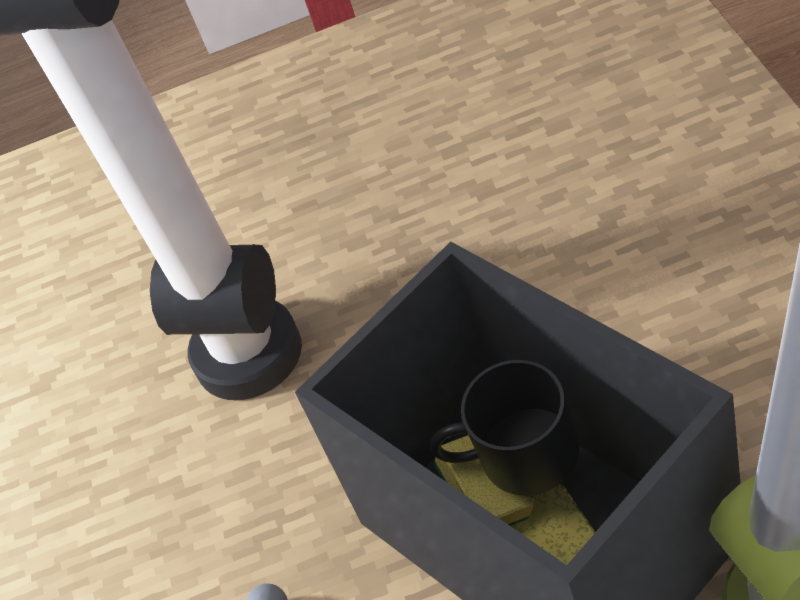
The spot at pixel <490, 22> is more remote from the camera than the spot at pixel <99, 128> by 0.6 m.
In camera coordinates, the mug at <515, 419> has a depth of 1.2 m.
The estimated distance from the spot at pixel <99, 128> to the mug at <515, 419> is 0.5 m.
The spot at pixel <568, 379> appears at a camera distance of 1.2 m.
